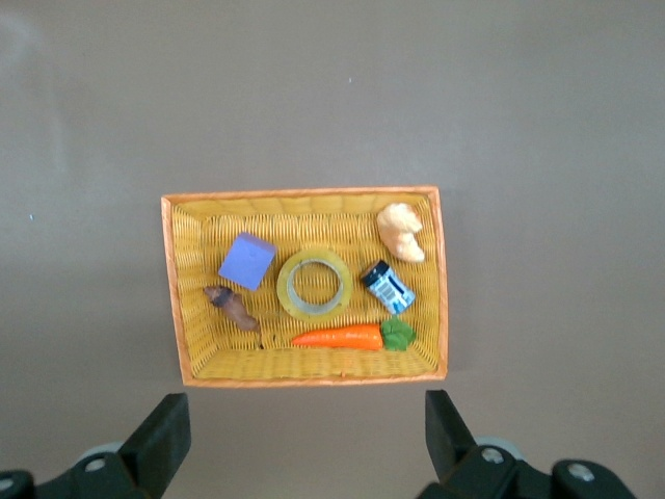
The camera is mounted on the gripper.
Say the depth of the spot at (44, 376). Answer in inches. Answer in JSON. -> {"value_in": 25.5}
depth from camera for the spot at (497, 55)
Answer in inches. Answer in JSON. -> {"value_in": 23.8}
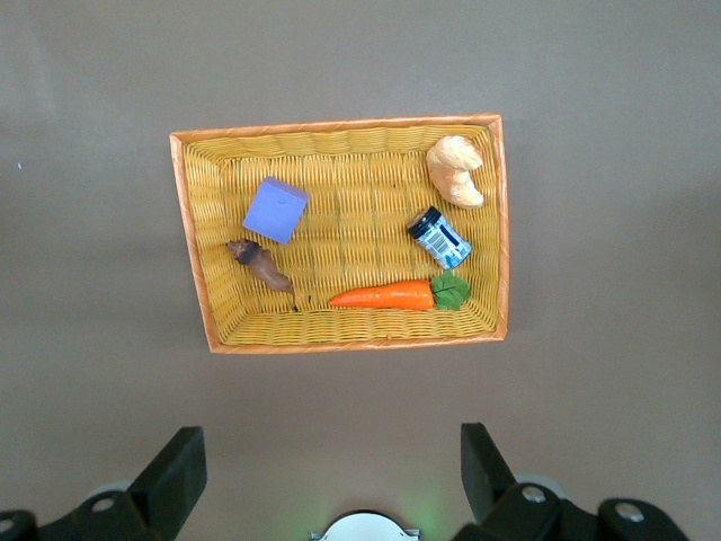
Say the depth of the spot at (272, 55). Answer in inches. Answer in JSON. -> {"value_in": 21.5}
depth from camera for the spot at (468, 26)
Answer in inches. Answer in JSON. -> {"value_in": 21.2}
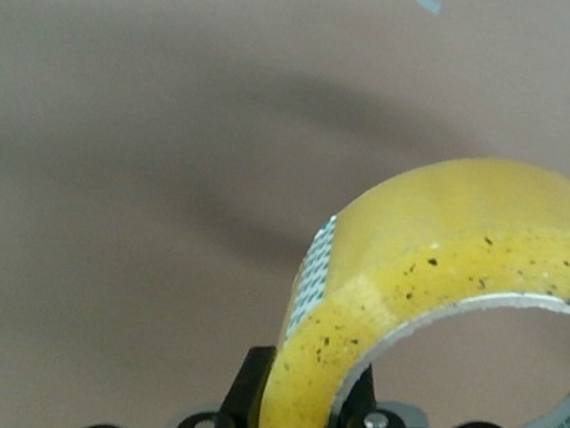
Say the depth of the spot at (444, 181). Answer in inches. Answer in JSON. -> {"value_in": 5.2}
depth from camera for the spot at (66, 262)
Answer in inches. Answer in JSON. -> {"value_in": 15.6}
